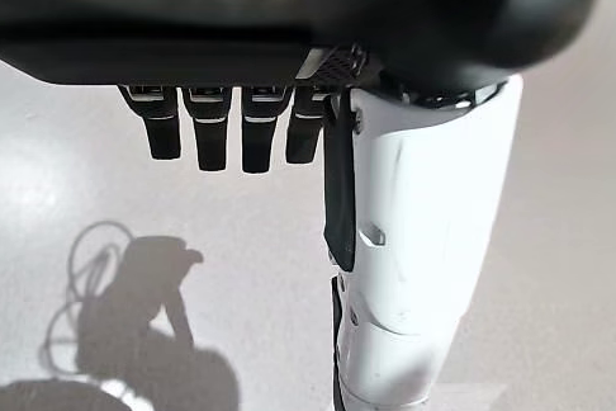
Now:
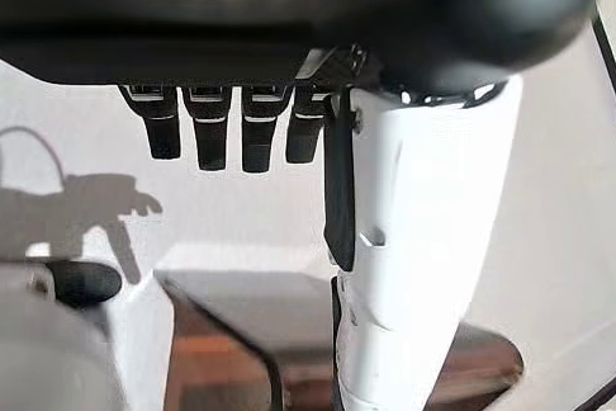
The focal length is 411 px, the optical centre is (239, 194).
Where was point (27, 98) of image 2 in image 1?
[194, 246]
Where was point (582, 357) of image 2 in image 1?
out of view
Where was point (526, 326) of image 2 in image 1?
out of view
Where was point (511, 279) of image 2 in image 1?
out of view
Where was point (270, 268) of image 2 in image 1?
out of view
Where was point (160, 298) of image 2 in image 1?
out of view
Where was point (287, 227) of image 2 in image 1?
[458, 362]
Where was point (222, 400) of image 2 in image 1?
out of view
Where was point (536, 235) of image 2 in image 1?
out of view
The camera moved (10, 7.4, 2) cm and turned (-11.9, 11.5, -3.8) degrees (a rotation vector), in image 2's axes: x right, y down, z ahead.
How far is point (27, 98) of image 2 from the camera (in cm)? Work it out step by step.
Same point in image 1: (194, 246)
Lens distortion: small
Corrected for the turn = (194, 246) rotated by (11.9, -11.5, 3.8) degrees = (107, 154)
Shift in x = 107 - 27 = 80 px
Pixels from centre = 107 - 239 = -132 px
Depth = (focal length * move right - pixels from centre * move ahead) / shift = (411 * 10 - (-132) * 2) / 80 = (4110 - (-264)) / 80 = 4374 / 80 = 54.7 cm
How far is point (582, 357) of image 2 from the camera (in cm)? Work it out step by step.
Same point in image 1: out of view, so can't triangulate
Depth by eye ~ 92.1 cm
